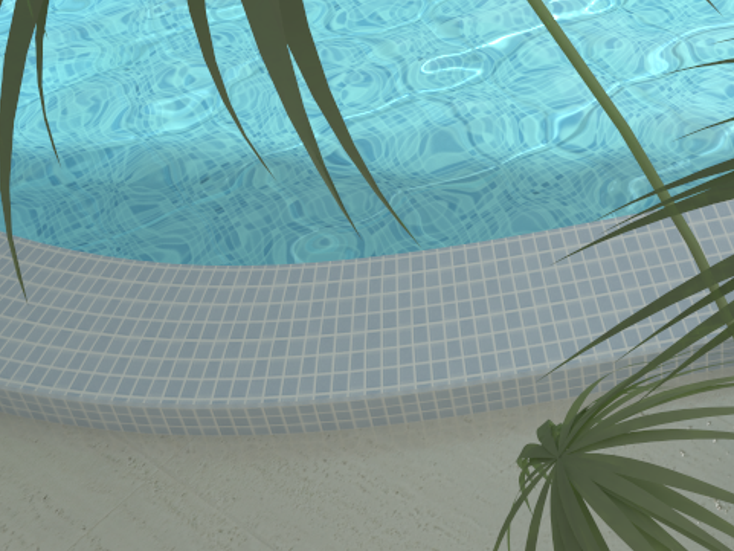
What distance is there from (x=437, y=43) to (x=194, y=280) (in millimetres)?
1317

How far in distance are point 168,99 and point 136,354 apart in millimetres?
1321

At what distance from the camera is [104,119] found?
144 inches

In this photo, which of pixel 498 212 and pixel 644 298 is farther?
pixel 498 212

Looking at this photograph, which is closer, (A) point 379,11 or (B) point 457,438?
(B) point 457,438

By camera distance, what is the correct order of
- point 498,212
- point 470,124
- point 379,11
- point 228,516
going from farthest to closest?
1. point 379,11
2. point 470,124
3. point 498,212
4. point 228,516

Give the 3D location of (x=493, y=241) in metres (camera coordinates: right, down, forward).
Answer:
(0.24, -0.06, 2.56)

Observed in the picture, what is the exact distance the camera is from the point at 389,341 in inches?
95.5

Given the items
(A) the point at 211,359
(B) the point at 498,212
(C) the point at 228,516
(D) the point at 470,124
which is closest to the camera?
(C) the point at 228,516

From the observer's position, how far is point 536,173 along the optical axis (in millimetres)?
3201

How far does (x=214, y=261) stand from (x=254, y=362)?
30.1 inches

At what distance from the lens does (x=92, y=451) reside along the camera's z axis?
248 centimetres

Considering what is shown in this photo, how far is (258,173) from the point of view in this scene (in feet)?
11.1

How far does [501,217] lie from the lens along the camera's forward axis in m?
3.11

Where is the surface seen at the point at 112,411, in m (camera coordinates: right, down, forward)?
(-0.45, 0.24, 2.46)

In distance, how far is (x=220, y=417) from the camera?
2.41m

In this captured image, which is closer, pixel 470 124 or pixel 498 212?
pixel 498 212

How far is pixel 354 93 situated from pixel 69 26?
3.29 ft

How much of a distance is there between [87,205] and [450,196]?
911 millimetres

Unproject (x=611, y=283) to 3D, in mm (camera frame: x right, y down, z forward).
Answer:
(442, 14, 2429)

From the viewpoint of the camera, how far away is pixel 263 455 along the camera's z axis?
240 cm

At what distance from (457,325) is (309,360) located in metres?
0.27

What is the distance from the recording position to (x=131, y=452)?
2.46 m
